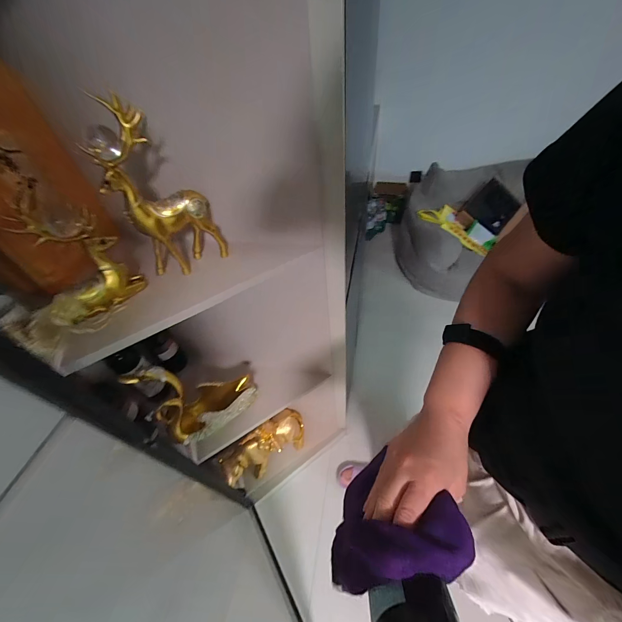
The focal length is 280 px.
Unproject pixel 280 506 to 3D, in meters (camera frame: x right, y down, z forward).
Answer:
(-0.131, 0.855, 1.224)

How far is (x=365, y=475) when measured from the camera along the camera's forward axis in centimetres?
43.4

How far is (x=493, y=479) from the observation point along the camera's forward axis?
33.6 cm

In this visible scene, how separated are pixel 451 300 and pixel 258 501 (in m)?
1.575

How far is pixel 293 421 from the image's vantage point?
3.519 feet

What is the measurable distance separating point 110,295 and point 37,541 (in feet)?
2.718

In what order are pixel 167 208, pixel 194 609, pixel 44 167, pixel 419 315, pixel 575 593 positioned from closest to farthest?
1. pixel 575 593
2. pixel 167 208
3. pixel 44 167
4. pixel 194 609
5. pixel 419 315

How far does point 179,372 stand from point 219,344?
0.205 meters

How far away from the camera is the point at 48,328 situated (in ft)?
1.242

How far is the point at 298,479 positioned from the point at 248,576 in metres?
0.374

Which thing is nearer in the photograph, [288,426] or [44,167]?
[44,167]

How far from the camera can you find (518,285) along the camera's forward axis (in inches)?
13.09

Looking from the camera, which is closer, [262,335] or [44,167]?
[44,167]

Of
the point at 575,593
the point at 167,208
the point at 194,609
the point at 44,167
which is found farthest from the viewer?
the point at 194,609

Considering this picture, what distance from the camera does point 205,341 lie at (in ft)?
2.840

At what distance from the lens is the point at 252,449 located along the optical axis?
3.359 feet

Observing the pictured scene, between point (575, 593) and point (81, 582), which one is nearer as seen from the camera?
point (575, 593)

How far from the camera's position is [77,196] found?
1.695 feet

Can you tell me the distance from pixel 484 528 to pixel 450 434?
0.150m

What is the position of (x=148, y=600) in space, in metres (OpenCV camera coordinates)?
(-0.517, 0.922, 0.893)

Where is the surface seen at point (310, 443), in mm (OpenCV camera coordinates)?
(-3, 563, 1193)

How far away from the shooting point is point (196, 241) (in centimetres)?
49.8

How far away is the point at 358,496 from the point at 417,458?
0.596 feet
